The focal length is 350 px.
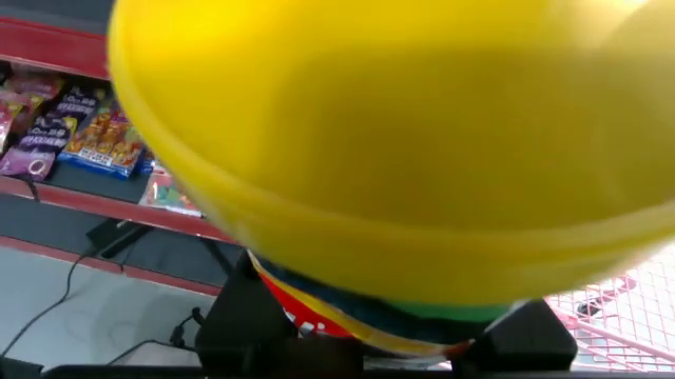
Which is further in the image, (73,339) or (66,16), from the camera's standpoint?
(73,339)

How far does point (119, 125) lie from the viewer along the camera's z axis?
0.740 meters

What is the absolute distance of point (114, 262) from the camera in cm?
104.6

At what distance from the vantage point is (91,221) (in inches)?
43.71

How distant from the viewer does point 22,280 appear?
1120 millimetres

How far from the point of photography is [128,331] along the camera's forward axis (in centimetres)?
106.3

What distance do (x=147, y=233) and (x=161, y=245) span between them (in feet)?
0.222

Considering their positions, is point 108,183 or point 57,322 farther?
point 57,322

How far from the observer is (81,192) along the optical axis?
70.0 centimetres

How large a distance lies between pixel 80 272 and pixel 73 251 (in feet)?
0.287

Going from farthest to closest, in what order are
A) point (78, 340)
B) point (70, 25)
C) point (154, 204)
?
point (78, 340), point (154, 204), point (70, 25)

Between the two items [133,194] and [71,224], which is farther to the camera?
[71,224]

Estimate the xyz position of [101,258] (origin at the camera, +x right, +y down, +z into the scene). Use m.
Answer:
(-0.706, 0.206, 1.057)

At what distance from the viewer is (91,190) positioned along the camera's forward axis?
701 mm

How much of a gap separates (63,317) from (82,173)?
65.1 centimetres

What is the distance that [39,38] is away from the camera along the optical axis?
32.2 cm

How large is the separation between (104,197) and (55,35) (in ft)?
1.501

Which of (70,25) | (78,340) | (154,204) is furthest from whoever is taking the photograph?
(78,340)

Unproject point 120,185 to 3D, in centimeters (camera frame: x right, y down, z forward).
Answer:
(-43.2, -1.0, 70.4)

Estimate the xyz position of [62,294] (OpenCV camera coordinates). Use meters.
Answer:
(-0.860, 0.328, 1.104)

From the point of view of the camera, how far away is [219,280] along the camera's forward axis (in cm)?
102.0

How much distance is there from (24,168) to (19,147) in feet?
0.198

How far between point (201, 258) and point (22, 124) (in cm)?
53.1
